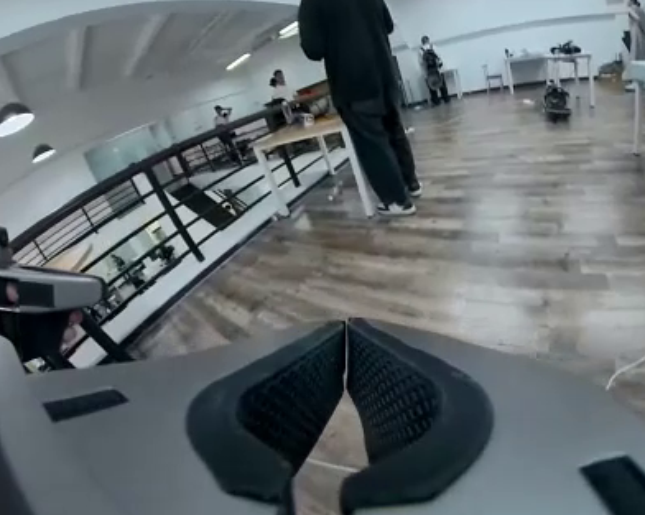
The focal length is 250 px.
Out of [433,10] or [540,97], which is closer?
[540,97]

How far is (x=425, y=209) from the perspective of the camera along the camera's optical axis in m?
1.646

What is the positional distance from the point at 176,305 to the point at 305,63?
649.7 cm

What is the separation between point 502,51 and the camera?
3423 millimetres

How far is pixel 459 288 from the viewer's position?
1059 mm

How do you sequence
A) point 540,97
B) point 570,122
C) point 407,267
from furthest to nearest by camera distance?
point 540,97, point 570,122, point 407,267

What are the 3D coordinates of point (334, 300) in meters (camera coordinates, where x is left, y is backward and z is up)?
(-0.062, -1.317, -0.224)

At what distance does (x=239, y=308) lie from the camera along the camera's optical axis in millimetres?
1527

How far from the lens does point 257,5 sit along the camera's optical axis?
5.881 ft

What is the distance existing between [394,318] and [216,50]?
23.570 feet

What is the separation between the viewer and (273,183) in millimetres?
2195

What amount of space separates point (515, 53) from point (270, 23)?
6.077 meters

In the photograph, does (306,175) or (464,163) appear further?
(306,175)

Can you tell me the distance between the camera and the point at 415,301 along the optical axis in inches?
43.86

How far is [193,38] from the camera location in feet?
13.283

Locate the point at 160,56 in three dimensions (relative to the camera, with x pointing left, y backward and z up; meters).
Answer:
(4.123, -4.206, 4.521)

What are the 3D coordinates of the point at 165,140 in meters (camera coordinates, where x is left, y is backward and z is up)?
(4.044, -5.283, 2.712)

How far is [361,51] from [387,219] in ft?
3.674

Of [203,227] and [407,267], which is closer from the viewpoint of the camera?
[407,267]

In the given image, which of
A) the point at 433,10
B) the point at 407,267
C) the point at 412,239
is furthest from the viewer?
the point at 433,10

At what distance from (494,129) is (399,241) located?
2386mm

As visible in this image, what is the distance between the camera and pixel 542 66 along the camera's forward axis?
3.157 meters

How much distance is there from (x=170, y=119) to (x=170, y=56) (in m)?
1.611
